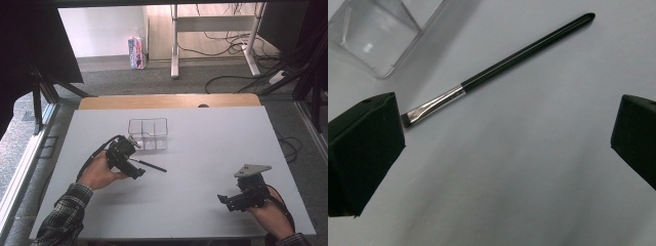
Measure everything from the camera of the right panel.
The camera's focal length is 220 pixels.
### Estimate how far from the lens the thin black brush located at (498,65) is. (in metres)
Somewhere near 0.152 metres.

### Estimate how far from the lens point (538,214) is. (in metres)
Somewhere near 0.144 metres.

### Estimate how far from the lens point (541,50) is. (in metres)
Somewhere near 0.155 metres.

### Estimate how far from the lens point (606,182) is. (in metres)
Somewhere near 0.146 metres.

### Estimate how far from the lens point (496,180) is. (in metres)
Somewhere near 0.147 metres.

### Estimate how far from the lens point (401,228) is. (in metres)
Somewhere near 0.144 metres.

